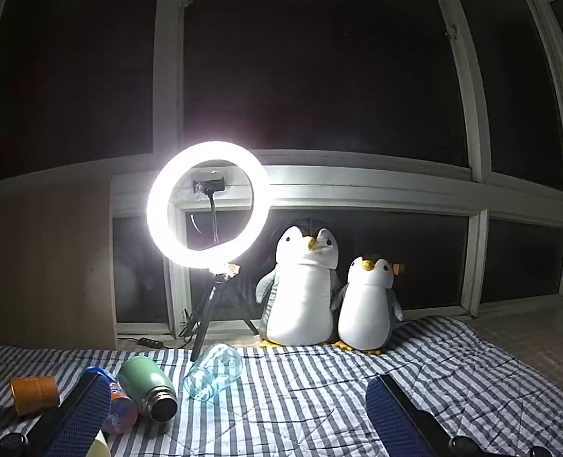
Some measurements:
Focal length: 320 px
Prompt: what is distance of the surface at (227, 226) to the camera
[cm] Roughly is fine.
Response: Depth: 77 cm.

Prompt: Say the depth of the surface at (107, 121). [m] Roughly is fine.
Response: Roughly 0.71 m.

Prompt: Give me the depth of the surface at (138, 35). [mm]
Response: Maybe 708 mm.

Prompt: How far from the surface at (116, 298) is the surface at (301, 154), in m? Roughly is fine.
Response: Around 0.64 m, point to point.

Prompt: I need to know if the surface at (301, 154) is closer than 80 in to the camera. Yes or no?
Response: yes

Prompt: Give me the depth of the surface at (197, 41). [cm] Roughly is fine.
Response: 76 cm, roughly.

